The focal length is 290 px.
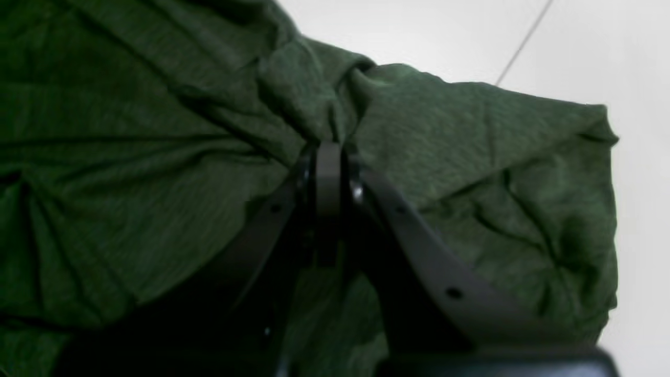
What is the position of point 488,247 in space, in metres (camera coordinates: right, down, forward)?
(0.075, 0.029, 0.141)

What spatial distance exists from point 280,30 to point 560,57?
0.483 ft

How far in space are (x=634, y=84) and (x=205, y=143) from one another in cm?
22.9

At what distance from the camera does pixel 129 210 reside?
13.7 centimetres

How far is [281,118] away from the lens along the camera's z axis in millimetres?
133

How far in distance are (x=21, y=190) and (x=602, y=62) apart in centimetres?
30.3

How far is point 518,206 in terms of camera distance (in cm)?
14.1

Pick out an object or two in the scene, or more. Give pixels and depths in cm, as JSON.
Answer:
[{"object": "t-shirt", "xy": [157, 157], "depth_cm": 13.6}]

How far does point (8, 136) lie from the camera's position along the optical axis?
133 millimetres

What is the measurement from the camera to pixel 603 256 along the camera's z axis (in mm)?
138

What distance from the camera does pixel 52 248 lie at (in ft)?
0.443

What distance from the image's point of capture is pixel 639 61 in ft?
0.502

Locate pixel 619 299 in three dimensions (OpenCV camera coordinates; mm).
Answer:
(163, 64, 162)

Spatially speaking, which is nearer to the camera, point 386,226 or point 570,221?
point 386,226

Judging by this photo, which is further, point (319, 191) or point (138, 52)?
point (138, 52)

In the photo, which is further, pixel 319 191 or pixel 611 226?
pixel 611 226

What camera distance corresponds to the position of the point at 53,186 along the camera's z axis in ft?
0.438

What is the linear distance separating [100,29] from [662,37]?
0.291 m
